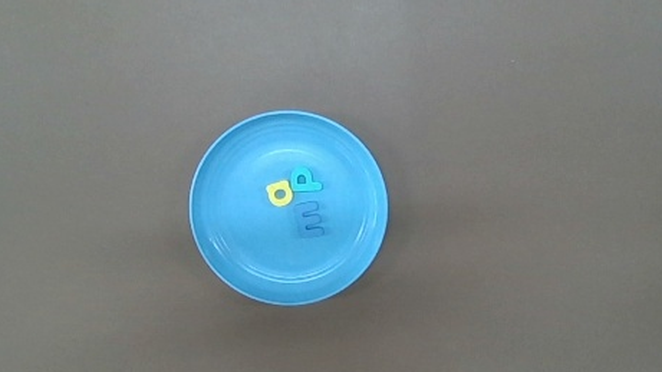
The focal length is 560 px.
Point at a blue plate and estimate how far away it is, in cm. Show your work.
Location: (289, 210)
Opposite edges: (190, 207), (387, 207)
Size in pixels = 387 − 190 = 197 px
Real size ≈ 19.5 cm
Distance from the camera = focal length × real size ÷ size in pixels = 560 × 19.5 ÷ 197 = 55.4 cm
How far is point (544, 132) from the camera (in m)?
0.564
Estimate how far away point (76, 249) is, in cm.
58.3
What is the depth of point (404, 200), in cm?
57.6
